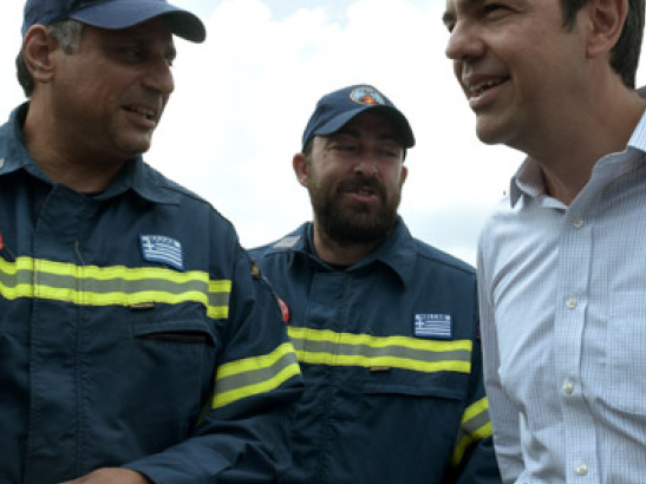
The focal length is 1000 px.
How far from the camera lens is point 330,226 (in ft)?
13.8

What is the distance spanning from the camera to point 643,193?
7.51 ft

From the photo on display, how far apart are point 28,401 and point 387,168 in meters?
2.32

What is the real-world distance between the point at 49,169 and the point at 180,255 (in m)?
0.46

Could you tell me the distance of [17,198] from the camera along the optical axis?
2.66 m

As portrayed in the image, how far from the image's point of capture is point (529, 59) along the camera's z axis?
2.44m

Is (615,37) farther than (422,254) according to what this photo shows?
No

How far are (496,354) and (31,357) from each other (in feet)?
4.36

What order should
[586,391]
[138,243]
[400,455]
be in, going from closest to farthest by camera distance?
[586,391]
[138,243]
[400,455]

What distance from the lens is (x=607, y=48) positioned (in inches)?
99.1

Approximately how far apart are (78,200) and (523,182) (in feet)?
3.93

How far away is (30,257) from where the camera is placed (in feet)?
8.32

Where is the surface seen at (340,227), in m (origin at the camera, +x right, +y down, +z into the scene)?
(0.07, -0.06, 4.16)

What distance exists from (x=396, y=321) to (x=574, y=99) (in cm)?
160

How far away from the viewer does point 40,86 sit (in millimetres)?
2938

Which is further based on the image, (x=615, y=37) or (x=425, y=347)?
(x=425, y=347)

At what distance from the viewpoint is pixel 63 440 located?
2.39 meters

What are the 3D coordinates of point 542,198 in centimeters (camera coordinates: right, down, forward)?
(56, -11, 257)

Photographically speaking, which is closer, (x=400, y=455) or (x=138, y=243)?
(x=138, y=243)

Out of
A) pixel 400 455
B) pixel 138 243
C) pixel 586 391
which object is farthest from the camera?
pixel 400 455

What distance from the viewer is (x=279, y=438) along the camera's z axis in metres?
2.73

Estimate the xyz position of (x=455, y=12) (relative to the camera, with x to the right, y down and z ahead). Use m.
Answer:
(0.34, -0.60, 2.62)

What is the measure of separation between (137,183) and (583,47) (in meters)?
1.26
